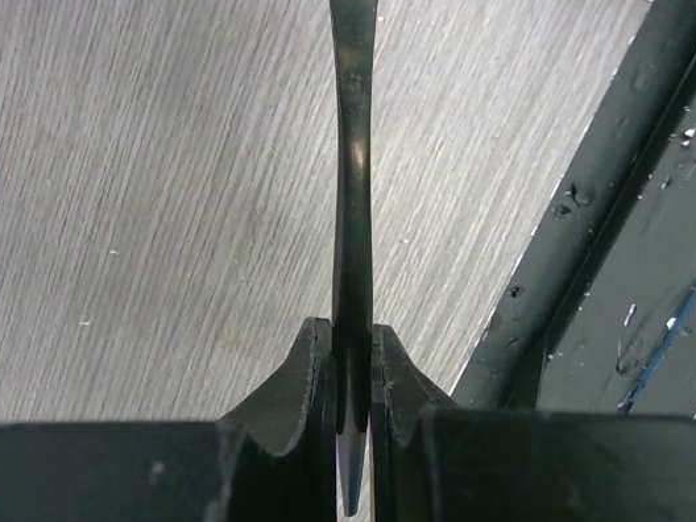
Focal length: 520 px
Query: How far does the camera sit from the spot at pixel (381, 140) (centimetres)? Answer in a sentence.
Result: The camera sees the spot at pixel (381, 140) at a depth of 22.1 centimetres.
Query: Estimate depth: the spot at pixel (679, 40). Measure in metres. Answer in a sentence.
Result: The spot at pixel (679, 40) appears at a camera distance of 0.248 metres.
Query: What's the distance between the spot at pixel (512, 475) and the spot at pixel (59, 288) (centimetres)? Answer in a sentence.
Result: The straight-line distance between the spot at pixel (512, 475) and the spot at pixel (59, 288) is 22.6 centimetres.
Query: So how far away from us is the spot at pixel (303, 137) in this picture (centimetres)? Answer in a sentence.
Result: The distance from the camera to the spot at pixel (303, 137) is 21.6 centimetres.
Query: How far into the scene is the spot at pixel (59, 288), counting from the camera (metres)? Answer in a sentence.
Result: The spot at pixel (59, 288) lies at roughly 0.217 metres from the camera.
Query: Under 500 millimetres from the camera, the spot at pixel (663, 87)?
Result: Yes
